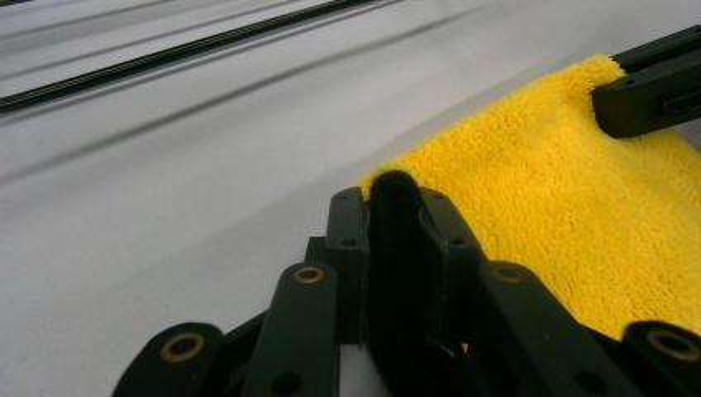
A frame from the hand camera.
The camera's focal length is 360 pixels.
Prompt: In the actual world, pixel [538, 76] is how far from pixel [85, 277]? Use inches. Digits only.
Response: 7.7

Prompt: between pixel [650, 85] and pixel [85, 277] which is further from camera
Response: pixel [650, 85]

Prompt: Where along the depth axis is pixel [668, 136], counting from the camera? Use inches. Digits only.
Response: 5.3

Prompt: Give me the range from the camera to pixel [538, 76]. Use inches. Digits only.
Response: 6.7

